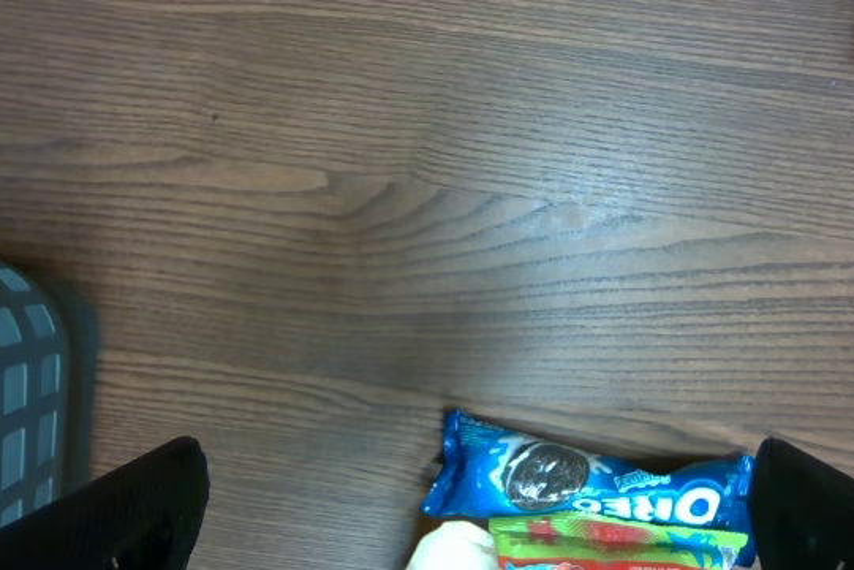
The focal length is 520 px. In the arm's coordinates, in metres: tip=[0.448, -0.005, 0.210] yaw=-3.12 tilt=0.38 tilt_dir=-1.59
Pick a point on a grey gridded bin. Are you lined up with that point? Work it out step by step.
Grey gridded bin: at (16, 347)
Spot straight below the gripper: (463, 315)
Offset right in the picture ~ -0.206 m
Offset up in the picture ~ -0.007 m
Picture right, in the arm's axes = (cos(yaw), sin(yaw)) = (cos(-3.12), sin(-3.12)) = (-1.000, -0.022)
Picture up, in the arm's axes = (-sin(yaw), cos(yaw)) = (0.022, -1.000)
Move = offset right * picture right + offset up * picture up = -0.206 * (-1.000, -0.022) + (-0.007) * (0.022, -1.000) = (0.206, 0.012) m
New position = tip + move = (0.448, -0.005) + (0.206, 0.012) = (0.654, 0.007) m
Length of the move = sqrt(0.206**2 + 0.012**2) = 0.206 m
Lined up (within 0.02 m)? 0.206 >= 0.02, so no
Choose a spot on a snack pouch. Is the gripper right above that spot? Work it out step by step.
Snack pouch: at (511, 474)
Spot straight below the gripper: (463, 315)
Offset right in the picture ~ 0.027 m
Offset up in the picture ~ -0.083 m
Picture right, in the arm's axes = (cos(yaw), sin(yaw)) = (cos(-3.12), sin(-3.12)) = (-1.000, -0.022)
Picture up, in the arm's axes = (-sin(yaw), cos(yaw)) = (0.022, -1.000)
Move = offset right * picture right + offset up * picture up = 0.027 * (-1.000, -0.022) + (-0.083) * (0.022, -1.000) = (-0.029, 0.082) m
New position = tip + move = (0.448, -0.005) + (-0.029, 0.082) = (0.419, 0.077) m
Length of the move = sqrt((-0.029)**2 + 0.082**2) = 0.087 m
Lined up (within 0.02 m)? 0.087 >= 0.02, so no
